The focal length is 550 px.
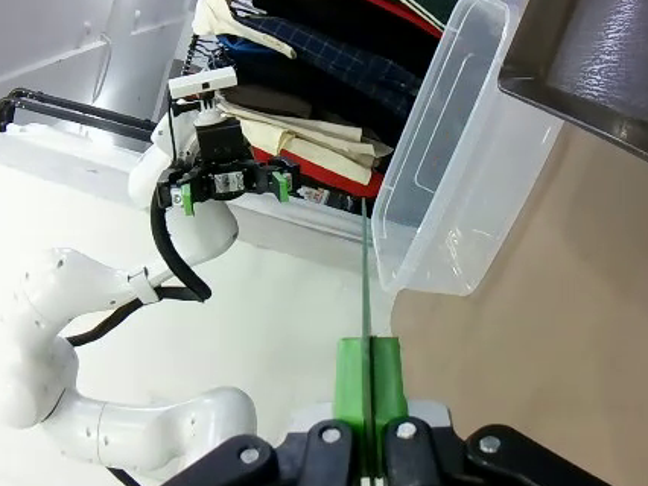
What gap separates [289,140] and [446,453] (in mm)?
1781

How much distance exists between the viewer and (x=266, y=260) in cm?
189.6

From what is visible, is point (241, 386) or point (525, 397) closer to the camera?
point (525, 397)

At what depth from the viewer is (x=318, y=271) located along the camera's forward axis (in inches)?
75.43

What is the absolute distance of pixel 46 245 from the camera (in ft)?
5.987

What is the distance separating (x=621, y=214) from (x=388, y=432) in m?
0.356

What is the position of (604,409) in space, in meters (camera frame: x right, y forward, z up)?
(0.198, 0.345, -0.122)

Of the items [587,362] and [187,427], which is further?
[187,427]

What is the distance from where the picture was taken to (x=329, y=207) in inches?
91.55

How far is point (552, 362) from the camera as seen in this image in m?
0.425

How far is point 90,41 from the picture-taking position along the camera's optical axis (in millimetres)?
3508

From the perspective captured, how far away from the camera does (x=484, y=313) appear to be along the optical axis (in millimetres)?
569

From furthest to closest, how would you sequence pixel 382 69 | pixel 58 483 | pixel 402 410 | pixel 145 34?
pixel 145 34, pixel 58 483, pixel 382 69, pixel 402 410

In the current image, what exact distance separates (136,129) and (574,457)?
2030mm

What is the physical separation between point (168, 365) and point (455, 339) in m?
1.651

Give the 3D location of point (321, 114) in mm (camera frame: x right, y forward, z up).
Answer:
(-10, 1833, 436)

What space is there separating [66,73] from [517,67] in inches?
141.86

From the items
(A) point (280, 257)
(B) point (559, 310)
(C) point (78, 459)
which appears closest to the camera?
(B) point (559, 310)

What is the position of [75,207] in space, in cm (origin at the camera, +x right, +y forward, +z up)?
(-85.9, 176.3, 11.5)

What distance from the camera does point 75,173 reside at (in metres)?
1.846

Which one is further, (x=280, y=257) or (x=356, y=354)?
(x=280, y=257)

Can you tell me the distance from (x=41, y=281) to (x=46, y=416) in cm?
21.5

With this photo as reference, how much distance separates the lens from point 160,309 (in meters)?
1.954
